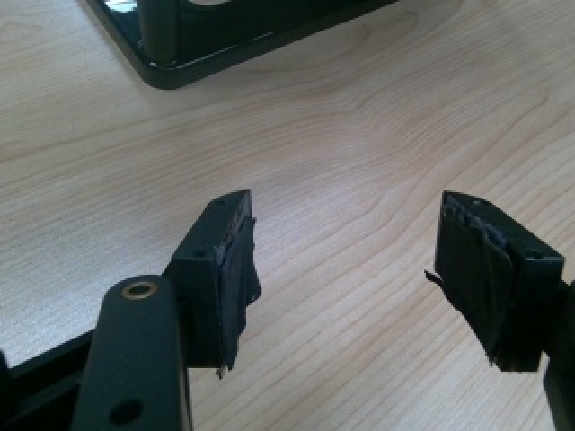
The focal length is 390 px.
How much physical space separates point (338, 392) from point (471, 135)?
162 mm

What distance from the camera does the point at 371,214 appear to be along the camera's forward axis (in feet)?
0.615

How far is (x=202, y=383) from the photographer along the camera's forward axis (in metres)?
0.145

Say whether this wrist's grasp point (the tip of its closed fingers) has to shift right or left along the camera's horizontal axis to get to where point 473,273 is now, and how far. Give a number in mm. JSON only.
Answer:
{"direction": "right", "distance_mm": 25}

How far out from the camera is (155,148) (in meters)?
0.176

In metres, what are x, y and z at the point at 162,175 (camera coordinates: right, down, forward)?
(-0.054, -0.017, 0.172)

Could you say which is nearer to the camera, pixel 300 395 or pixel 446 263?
pixel 446 263

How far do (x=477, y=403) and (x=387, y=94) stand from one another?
6.42 inches

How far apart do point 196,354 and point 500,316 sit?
59 mm

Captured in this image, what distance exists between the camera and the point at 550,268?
0.216 ft

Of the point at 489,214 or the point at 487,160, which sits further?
the point at 487,160

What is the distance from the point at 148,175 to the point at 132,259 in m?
0.038

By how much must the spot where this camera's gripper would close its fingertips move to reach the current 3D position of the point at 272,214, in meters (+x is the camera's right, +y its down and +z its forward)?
(-0.022, -0.002, 0.065)

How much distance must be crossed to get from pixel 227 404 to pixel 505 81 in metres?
0.252

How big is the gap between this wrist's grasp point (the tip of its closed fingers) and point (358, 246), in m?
0.072

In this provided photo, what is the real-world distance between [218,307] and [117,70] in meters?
0.157

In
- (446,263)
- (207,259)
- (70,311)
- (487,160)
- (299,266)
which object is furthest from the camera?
(487,160)

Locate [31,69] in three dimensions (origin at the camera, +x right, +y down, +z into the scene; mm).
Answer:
(-113, -65, 178)

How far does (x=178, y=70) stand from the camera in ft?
0.601

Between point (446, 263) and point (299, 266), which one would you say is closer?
point (446, 263)

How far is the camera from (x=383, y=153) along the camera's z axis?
20.3cm

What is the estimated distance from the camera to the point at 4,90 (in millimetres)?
171

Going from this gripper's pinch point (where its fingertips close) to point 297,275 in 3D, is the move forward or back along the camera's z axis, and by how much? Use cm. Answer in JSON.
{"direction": "forward", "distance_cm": 5.7}

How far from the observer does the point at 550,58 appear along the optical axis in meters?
0.270

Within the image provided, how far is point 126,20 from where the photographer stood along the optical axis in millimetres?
185

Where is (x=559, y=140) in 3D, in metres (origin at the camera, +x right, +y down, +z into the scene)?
(0.174, -0.048, 0.239)

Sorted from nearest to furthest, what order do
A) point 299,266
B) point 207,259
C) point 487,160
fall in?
point 207,259, point 299,266, point 487,160
